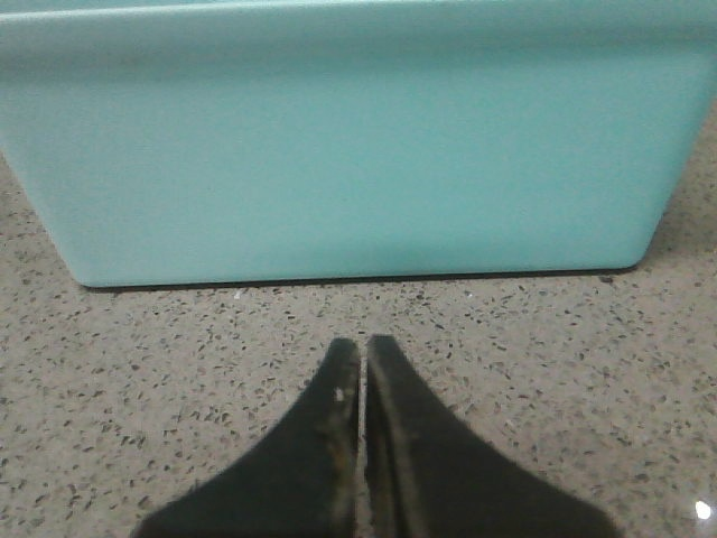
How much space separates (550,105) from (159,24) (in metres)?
0.113

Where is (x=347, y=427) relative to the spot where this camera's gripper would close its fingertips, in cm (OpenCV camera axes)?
(-0.1, -0.8, -4.0)

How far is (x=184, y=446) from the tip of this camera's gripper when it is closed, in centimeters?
6.9

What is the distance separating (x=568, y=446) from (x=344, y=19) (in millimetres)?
132

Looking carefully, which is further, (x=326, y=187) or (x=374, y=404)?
(x=326, y=187)

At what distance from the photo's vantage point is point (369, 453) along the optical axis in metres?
0.100

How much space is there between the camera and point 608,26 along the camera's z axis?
15.0 cm

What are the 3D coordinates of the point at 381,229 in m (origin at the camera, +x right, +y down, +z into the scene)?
(0.008, -0.006, 0.194)

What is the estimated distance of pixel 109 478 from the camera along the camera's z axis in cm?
15.1

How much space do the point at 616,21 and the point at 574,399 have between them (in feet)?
0.354

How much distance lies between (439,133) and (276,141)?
1.99 inches

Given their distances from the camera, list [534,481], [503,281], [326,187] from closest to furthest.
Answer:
[534,481] → [326,187] → [503,281]

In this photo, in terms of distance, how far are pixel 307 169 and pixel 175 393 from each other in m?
0.082

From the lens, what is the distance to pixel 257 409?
0.168m

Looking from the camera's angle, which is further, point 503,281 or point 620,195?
point 503,281

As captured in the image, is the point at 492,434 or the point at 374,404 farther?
the point at 492,434

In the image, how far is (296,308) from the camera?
20.4cm

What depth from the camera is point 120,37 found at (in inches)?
5.91

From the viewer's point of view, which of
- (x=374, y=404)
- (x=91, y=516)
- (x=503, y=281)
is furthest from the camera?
(x=503, y=281)

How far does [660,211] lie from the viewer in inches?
7.58

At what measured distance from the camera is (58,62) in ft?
0.503

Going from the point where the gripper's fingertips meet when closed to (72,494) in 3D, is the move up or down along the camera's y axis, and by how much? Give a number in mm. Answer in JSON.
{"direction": "down", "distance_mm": 33}

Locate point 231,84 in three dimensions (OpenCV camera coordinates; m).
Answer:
(-0.037, -0.046, 0.159)

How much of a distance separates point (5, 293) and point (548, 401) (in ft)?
0.669

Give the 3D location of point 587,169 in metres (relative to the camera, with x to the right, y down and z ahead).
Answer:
(0.074, -0.025, 0.179)

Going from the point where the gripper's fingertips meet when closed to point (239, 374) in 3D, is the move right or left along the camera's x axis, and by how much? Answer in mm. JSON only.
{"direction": "left", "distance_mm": 39}

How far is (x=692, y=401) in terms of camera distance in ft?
0.543
